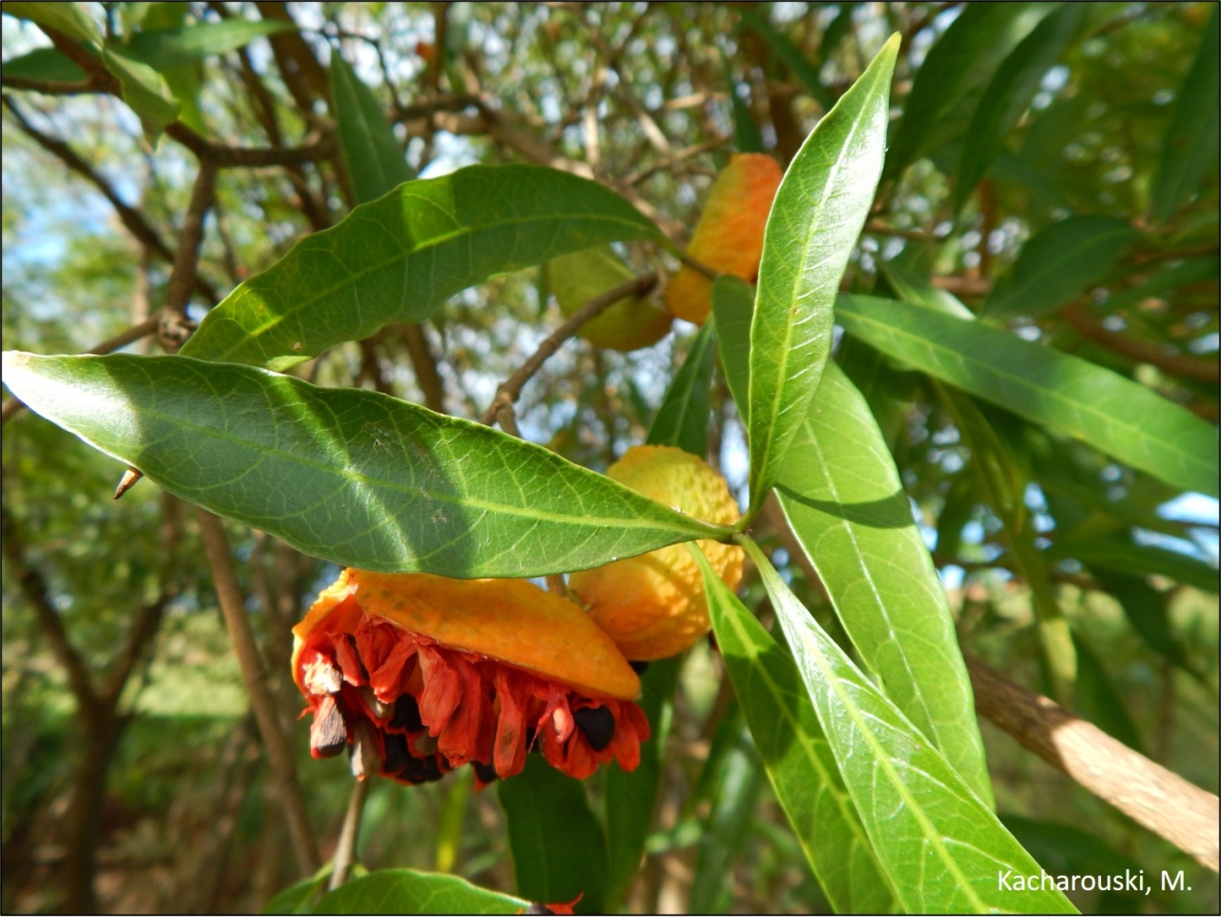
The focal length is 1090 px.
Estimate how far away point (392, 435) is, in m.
0.142
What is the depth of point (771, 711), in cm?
16.9
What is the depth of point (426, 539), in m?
0.140
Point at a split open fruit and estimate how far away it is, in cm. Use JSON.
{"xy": [462, 680], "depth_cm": 15.7}
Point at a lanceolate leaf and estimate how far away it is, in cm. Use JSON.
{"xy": [870, 556], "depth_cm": 15.5}
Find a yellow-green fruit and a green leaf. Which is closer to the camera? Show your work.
Yellow-green fruit: at (671, 573), depth ≈ 17.1 cm
Green leaf: at (812, 266), depth ≈ 14.1 cm
Compare the depths: 14.1 < 17.1
Closer to the camera: green leaf
